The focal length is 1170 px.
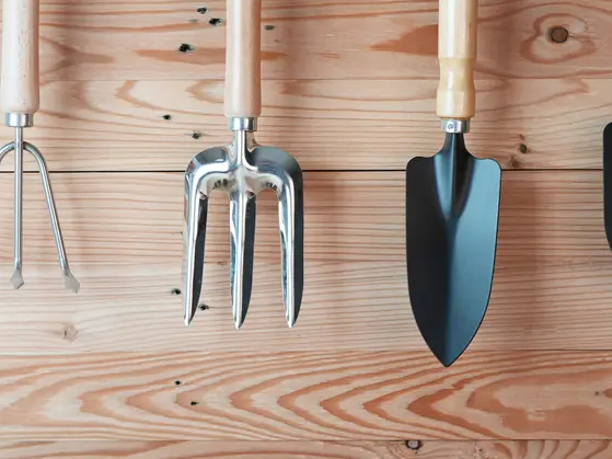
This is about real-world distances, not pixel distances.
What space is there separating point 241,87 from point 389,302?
279 millimetres

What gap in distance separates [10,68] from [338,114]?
333mm

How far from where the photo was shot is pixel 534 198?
122cm

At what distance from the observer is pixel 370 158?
3.95ft

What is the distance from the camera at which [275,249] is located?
1.19 metres

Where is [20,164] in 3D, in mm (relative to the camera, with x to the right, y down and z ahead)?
(-275, -63, 1105)

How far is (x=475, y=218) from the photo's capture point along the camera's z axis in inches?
45.5

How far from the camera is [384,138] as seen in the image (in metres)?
1.20

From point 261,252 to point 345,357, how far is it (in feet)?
0.46

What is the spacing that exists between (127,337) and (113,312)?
3 centimetres

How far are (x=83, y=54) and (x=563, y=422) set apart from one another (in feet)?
2.03

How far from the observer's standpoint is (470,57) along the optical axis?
113 cm

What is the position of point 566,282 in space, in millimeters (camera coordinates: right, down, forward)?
(264, 54, 1225)

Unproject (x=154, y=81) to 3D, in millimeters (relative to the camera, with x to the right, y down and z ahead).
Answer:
(-154, -151, 1182)

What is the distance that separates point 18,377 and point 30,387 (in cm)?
2

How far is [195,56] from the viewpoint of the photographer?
1.19 m

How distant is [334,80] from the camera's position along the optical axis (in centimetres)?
120

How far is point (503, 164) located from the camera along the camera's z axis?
121cm
